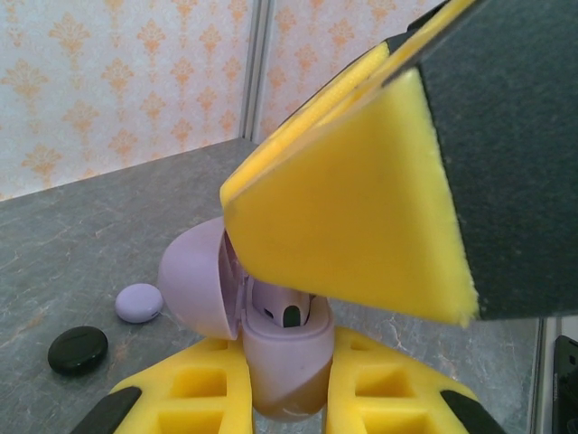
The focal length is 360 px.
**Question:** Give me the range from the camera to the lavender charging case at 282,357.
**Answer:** 68 millimetres

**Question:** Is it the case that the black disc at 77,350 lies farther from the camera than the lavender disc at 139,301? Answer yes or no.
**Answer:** no

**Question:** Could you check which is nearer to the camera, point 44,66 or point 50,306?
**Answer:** point 50,306

